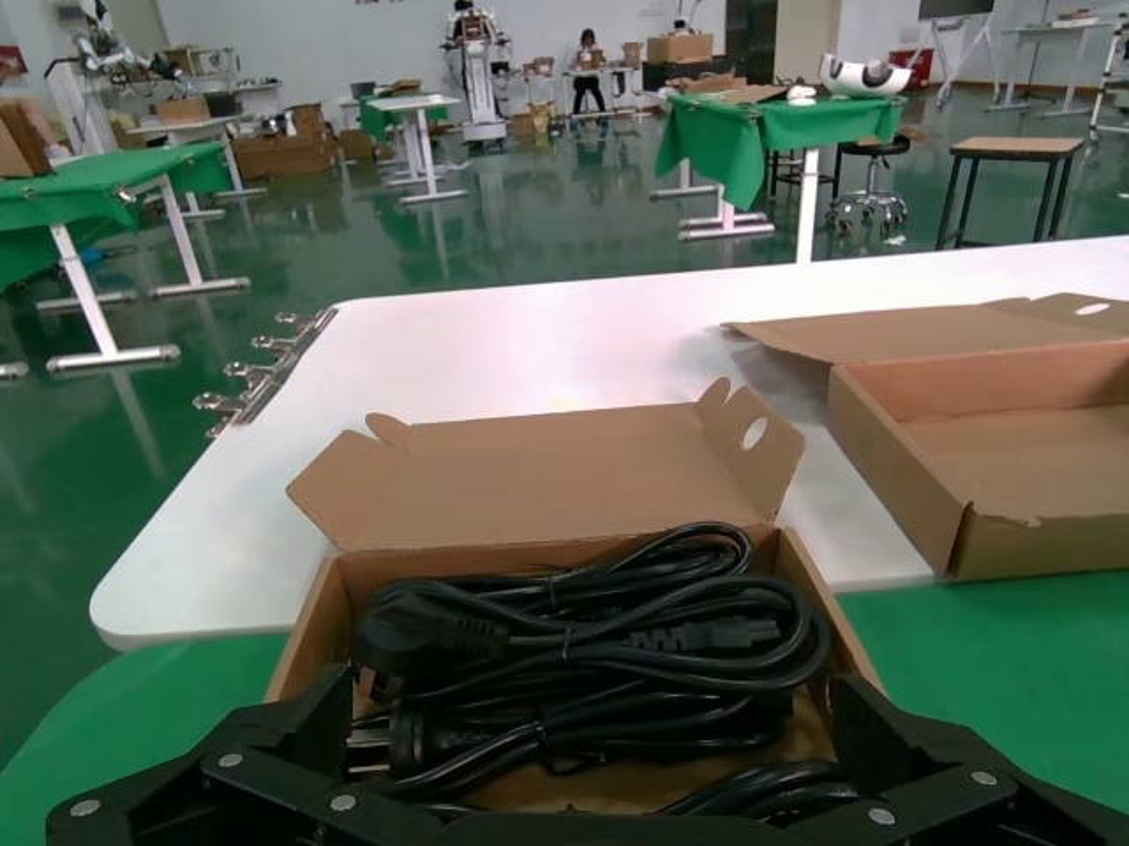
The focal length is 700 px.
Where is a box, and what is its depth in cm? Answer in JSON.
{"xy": [672, 48], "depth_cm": 429.9}
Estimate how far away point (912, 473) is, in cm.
38.6
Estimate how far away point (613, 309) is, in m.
0.757
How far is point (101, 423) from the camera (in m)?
2.403
